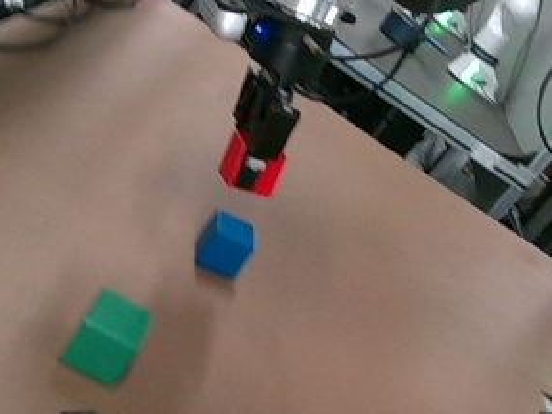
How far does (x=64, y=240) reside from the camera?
0.77 meters

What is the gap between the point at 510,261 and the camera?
147.0 centimetres

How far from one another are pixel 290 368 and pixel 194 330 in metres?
0.11

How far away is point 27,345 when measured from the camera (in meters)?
0.64

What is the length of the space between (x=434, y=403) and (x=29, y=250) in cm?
49.6

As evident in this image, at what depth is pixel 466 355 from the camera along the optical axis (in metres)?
1.05

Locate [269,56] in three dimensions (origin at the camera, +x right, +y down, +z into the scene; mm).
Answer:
(-6, -144, 707)

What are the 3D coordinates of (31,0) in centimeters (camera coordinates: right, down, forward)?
(-37.0, -31.6, 116.0)

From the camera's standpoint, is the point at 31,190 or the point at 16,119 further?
the point at 16,119

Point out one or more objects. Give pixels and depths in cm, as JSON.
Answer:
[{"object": "blue cube", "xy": [225, 244], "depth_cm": 84.7}]

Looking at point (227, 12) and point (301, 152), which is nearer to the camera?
point (227, 12)

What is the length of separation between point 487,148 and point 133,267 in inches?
66.77

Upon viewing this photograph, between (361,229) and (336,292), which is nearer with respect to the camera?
(336,292)

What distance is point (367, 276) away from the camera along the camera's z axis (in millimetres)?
1067

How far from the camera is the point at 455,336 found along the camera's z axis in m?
1.07

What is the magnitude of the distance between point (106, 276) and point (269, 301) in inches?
8.05

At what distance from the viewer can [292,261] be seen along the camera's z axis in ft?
3.22

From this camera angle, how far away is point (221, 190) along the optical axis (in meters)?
1.03
